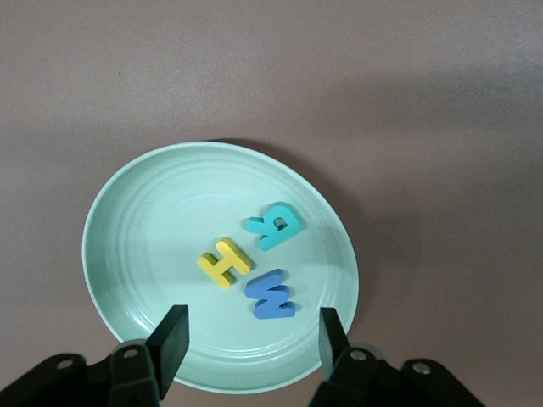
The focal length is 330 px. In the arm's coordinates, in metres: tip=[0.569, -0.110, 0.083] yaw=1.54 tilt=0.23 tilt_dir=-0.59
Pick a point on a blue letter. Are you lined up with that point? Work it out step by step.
Blue letter: at (273, 296)
Where the gripper would land: (274, 259)
Gap right in the picture ~ 0.000 m
Gap up in the picture ~ -0.027 m
Picture right, in the arm's axes = (cos(yaw), sin(yaw)) = (cos(1.54), sin(1.54)) = (0.031, 1.000)
Picture up, in the arm's axes = (-sin(yaw), cos(yaw)) = (-1.000, 0.031)
Move = gap right * picture right + gap up * picture up = 0.000 * (0.031, 1.000) + (-0.027) * (-1.000, 0.031) = (0.027, -0.001) m
Goal = tip + move = (0.569, -0.110) + (0.027, -0.001) = (0.596, -0.111) m
Length of the move = sqrt(0.027**2 + (-0.001)**2) = 0.027 m
Lined up (within 0.02 m)? 0.027 >= 0.02, so no
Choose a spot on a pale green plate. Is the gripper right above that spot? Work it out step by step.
Pale green plate: at (136, 254)
Where the gripper would land: (274, 259)
Gap right in the picture ~ -0.109 m
Gap up in the picture ~ -0.001 m
Picture right, in the arm's axes = (cos(yaw), sin(yaw)) = (cos(1.54), sin(1.54)) = (0.031, 1.000)
Picture up, in the arm's axes = (-sin(yaw), cos(yaw)) = (-1.000, 0.031)
Move = gap right * picture right + gap up * picture up = -0.109 * (0.031, 1.000) + (-0.001) * (-1.000, 0.031) = (-0.002, -0.109) m
Goal = tip + move = (0.569, -0.110) + (-0.002, -0.109) = (0.567, -0.219) m
Length of the move = sqrt((-0.002)**2 + (-0.109)**2) = 0.109 m
Lined up (within 0.02 m)? 0.109 >= 0.02, so no
